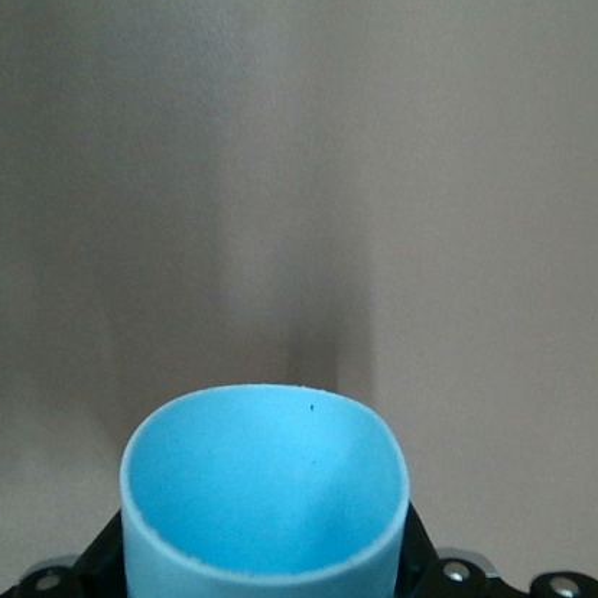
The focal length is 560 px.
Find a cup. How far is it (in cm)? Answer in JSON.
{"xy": [266, 490], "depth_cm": 16.7}
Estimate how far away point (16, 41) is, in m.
0.159
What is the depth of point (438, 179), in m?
0.192
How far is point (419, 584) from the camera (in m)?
0.108
